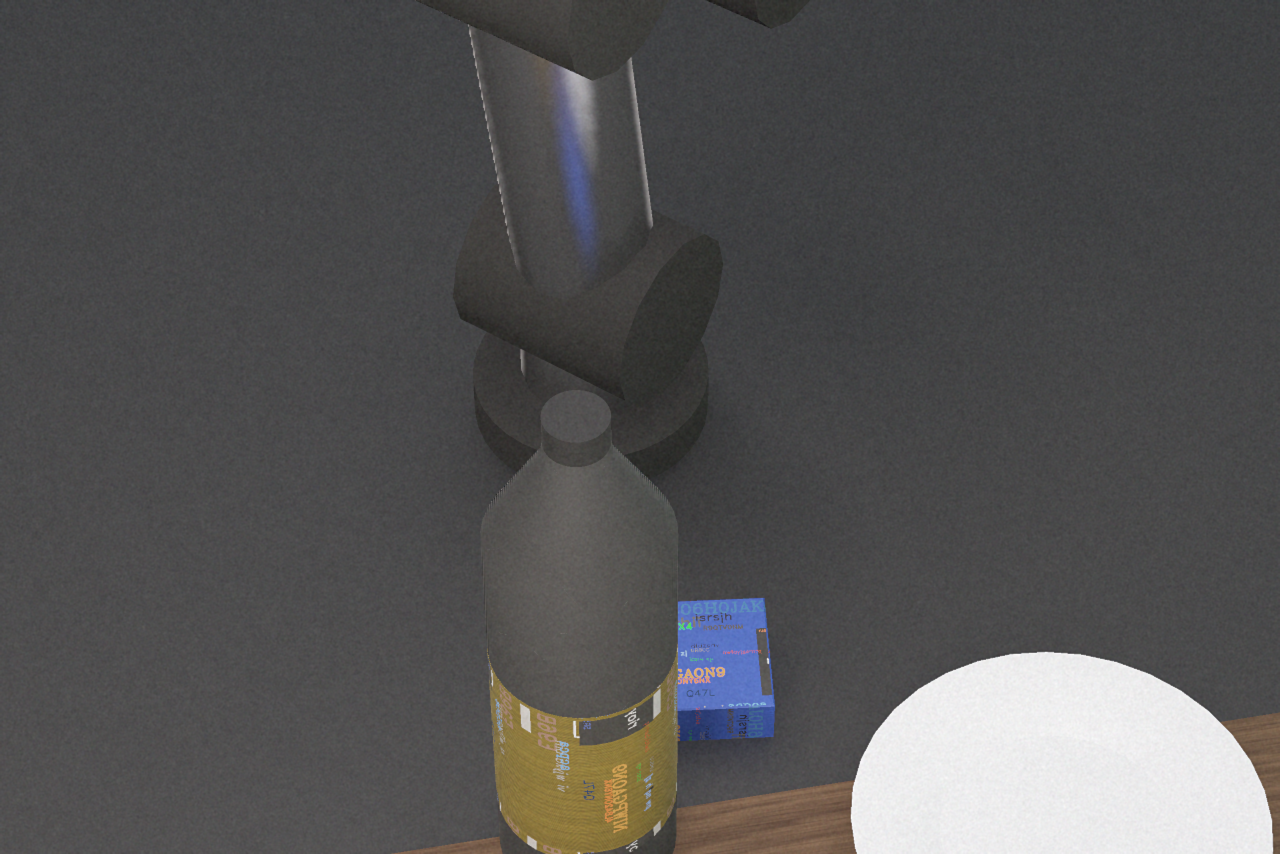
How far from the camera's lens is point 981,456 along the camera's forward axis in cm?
178.2

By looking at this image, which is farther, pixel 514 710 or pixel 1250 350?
pixel 1250 350

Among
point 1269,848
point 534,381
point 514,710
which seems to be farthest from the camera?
point 534,381

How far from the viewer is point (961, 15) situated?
2022mm

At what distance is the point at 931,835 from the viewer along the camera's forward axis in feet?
5.28

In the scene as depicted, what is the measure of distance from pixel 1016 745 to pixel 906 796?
0.07 metres

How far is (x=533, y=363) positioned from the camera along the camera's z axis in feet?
5.73

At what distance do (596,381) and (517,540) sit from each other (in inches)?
11.82

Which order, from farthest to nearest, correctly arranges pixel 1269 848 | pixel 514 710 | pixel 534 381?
pixel 534 381 > pixel 1269 848 > pixel 514 710

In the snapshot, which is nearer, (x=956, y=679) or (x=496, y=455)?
(x=956, y=679)

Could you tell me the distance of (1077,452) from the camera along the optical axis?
178.3 cm

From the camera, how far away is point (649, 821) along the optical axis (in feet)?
5.10

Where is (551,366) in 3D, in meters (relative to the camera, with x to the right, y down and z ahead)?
(-0.047, -0.032, 1.734)

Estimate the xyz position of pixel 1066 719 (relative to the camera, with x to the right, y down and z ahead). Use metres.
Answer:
(0.217, 0.148, 1.654)

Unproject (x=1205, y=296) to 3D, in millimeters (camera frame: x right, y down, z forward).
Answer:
(323, -75, 1861)

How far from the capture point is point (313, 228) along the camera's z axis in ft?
6.24

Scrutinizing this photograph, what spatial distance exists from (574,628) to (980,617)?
352mm

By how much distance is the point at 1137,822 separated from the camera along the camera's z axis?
5.300ft

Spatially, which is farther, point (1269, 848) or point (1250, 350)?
point (1250, 350)

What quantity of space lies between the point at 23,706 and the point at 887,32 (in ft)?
2.29

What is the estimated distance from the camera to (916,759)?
1.63m

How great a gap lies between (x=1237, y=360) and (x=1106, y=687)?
25.9 centimetres

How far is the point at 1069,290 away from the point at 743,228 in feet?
0.63
